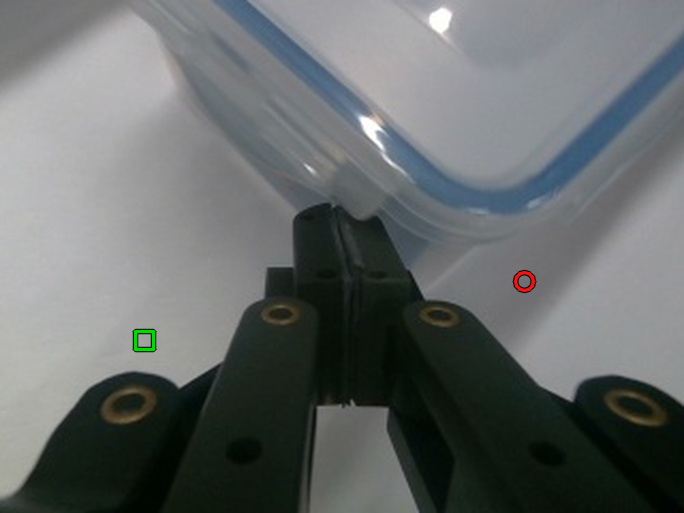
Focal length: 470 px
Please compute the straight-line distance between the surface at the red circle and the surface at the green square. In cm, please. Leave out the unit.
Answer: 11.4
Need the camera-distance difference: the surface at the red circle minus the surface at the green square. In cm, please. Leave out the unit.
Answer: 2.2
